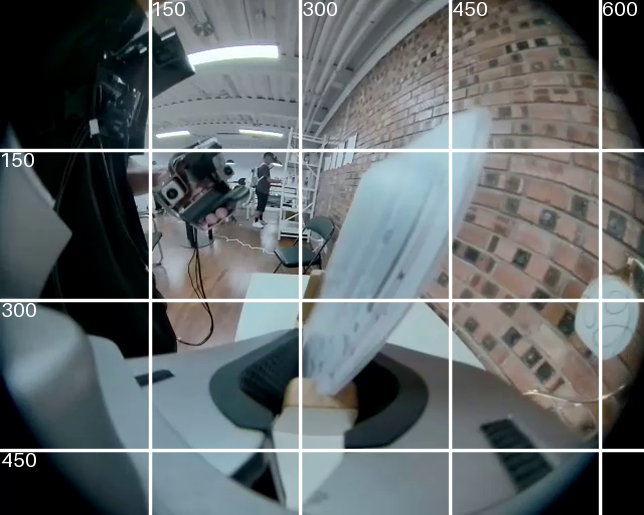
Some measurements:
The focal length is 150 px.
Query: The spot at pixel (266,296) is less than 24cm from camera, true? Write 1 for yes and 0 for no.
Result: 0
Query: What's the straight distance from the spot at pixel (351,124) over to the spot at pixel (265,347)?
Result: 188cm or so.
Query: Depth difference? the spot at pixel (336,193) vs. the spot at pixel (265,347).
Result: 156cm, approximately.
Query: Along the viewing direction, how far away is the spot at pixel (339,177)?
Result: Estimated at 155cm.
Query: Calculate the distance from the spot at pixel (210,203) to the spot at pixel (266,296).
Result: Around 28cm.
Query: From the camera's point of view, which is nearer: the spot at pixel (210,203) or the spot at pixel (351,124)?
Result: The closer one is the spot at pixel (210,203).
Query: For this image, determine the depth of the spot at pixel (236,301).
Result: 131cm from the camera.
